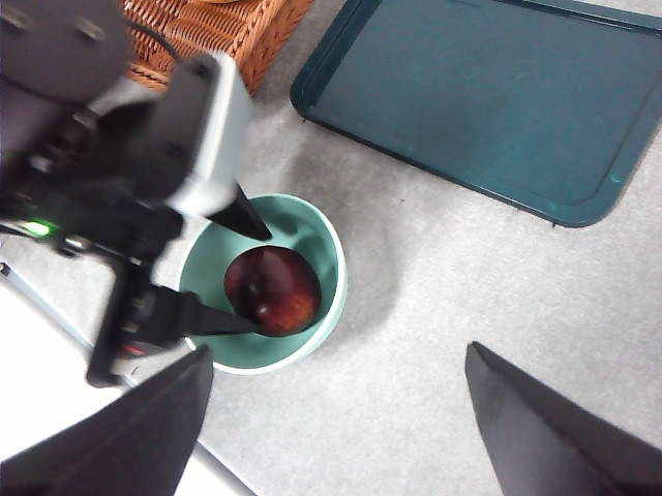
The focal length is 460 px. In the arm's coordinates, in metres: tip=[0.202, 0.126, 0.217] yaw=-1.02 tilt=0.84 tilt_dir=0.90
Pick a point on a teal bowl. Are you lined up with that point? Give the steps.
Teal bowl: at (300, 227)
Where the gripper would land, going straight down: (447, 411)
Offset right in the image ≈ -0.084 m
Offset up in the image ≈ 0.117 m
Image right, in the arm's axes = (cos(yaw), sin(yaw)) = (cos(-1.02), sin(-1.02)) = (0.523, -0.852)
Image up, in the arm's axes = (-sin(yaw), cos(yaw)) = (0.852, 0.523)
Move = offset right × image right + offset up × image up = -0.084 × (0.523, -0.852) + 0.117 × (0.852, 0.523) = (0.056, 0.133) m
New position = tip + move = (0.202, 0.126) + (0.056, 0.133) = (0.258, 0.259) m
Length of the move = √(0.056² + 0.133²) = 0.144 m
Lined up (within 0.02 m)? 0.144 ≥ 0.02, so no
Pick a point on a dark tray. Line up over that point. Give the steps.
Dark tray: at (528, 102)
Where the gripper would land, going straight down: (447, 411)
Offset right in the image ≈ 0.075 m
Offset up in the image ≈ 0.208 m
Image right, in the arm's axes = (cos(yaw), sin(yaw)) = (cos(-1.02), sin(-1.02)) = (0.523, -0.852)
Image up, in the arm's axes = (-sin(yaw), cos(yaw)) = (0.852, 0.523)
Move = offset right × image right + offset up × image up = 0.075 × (0.523, -0.852) + 0.208 × (0.852, 0.523) = (0.216, 0.045) m
New position = tip + move = (0.202, 0.126) + (0.216, 0.045) = (0.418, 0.171) m
Length of the move = √(0.216² + 0.045²) = 0.221 m
Lined up to begin with (within 0.02 m)? 0.221 ≥ 0.02, so no
